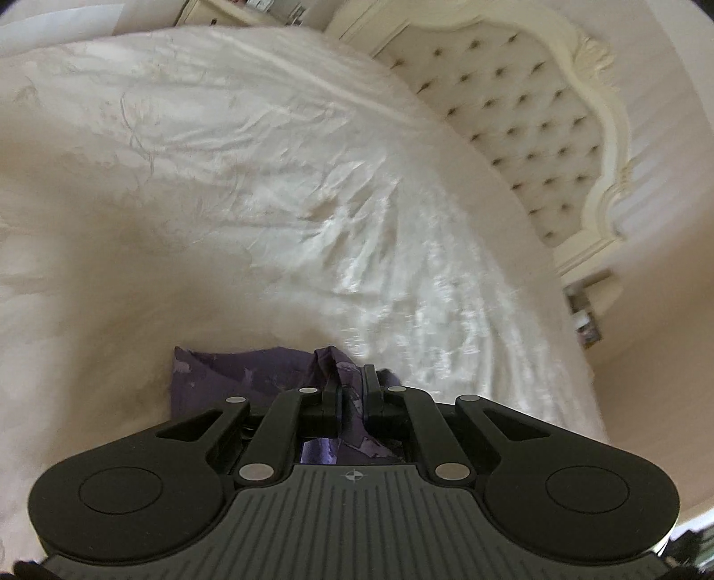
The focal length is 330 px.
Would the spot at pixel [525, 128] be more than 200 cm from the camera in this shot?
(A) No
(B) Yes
(A) No
